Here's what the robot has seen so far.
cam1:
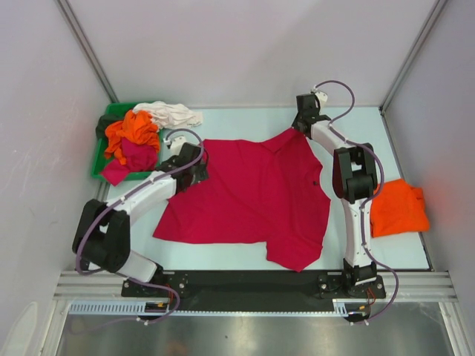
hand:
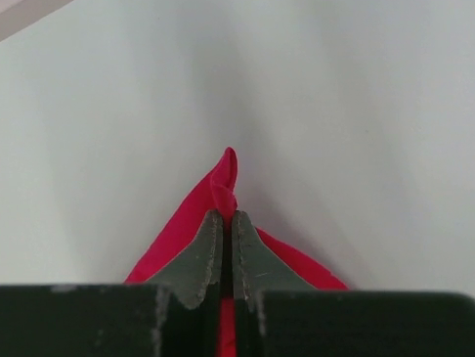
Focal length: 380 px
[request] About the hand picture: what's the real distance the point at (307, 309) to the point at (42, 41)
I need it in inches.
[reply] Approximately 10.3 in
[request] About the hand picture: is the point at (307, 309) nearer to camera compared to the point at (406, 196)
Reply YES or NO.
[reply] YES
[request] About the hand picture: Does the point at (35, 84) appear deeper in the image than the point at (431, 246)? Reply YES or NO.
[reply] YES
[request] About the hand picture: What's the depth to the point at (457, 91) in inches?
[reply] Approximately 7.1 in
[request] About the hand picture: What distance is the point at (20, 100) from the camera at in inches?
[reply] Approximately 9.5 in
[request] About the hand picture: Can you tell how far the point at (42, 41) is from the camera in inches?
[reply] Approximately 9.4 in
